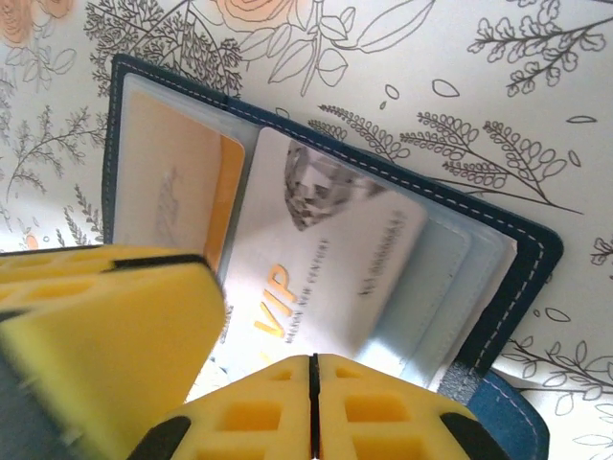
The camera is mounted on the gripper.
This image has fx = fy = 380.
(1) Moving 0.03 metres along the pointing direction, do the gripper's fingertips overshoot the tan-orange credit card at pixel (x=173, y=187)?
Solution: no
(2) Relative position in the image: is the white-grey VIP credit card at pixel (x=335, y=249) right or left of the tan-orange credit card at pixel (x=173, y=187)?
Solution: right
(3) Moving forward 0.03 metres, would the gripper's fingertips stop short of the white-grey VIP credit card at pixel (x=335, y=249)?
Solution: no
